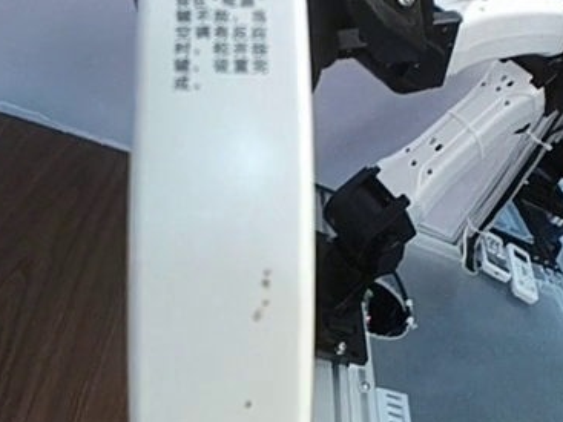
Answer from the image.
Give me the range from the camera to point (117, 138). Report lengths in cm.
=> 69.7
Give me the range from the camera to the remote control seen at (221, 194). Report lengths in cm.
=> 7.5
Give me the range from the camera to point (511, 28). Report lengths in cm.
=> 38.0
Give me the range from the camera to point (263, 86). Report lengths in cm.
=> 7.7
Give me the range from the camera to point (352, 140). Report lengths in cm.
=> 71.9
